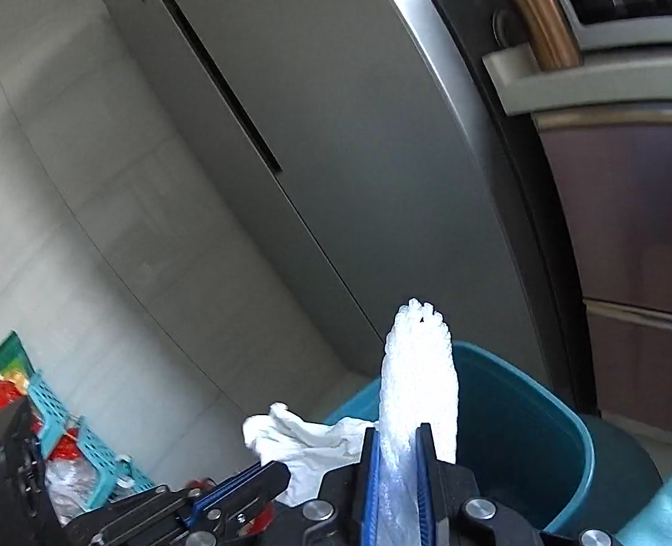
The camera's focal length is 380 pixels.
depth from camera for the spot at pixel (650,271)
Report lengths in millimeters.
395 mm
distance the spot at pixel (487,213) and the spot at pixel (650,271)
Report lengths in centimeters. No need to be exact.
26 cm
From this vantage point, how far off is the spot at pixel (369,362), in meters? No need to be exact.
1.22 m
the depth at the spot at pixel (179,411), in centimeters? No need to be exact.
113 cm
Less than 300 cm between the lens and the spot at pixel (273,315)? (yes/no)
yes
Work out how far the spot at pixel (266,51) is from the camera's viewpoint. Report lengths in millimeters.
566 mm
